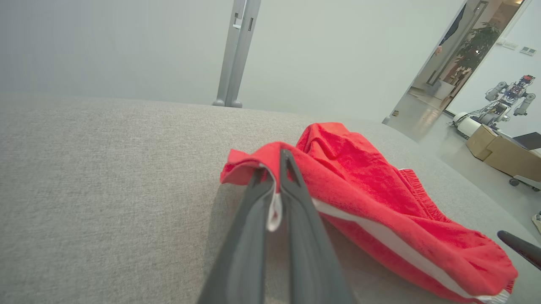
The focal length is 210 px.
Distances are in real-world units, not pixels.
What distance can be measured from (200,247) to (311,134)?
0.18 meters

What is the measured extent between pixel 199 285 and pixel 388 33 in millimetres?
1048

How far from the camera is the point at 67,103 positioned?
26.3cm

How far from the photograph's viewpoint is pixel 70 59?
45.2 cm

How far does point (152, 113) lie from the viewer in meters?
0.29

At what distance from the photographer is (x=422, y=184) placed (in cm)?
36.6

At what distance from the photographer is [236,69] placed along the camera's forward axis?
0.65 m

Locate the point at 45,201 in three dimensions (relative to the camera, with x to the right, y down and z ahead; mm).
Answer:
(-175, 45, 149)

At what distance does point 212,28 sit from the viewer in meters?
0.55

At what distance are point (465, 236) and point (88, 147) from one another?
42.5 cm

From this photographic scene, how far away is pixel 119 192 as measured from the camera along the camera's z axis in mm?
175

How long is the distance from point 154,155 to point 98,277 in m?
0.12

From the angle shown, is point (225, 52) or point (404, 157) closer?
point (404, 157)

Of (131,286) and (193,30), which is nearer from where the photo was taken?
(131,286)

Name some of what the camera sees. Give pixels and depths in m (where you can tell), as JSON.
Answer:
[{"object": "cardboard box", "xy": [503, 156], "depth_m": 1.802}, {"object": "garment", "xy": [380, 203]}, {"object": "metal post", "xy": [239, 52], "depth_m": 0.627}]

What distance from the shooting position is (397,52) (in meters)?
0.93

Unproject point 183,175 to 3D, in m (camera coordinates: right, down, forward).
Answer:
(-0.091, 0.032, 0.212)

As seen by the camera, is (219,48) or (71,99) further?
(219,48)
